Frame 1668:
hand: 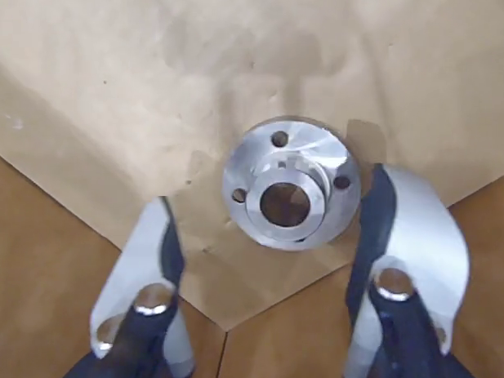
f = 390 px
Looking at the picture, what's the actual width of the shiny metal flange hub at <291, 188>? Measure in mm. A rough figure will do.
Roughly 54 mm.
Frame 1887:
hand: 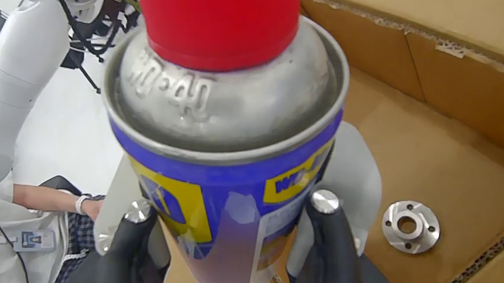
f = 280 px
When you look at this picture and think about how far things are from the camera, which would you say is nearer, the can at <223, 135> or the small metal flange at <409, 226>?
It's the can.
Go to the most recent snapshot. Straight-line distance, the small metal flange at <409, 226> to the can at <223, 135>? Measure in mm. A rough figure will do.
Roughly 329 mm.
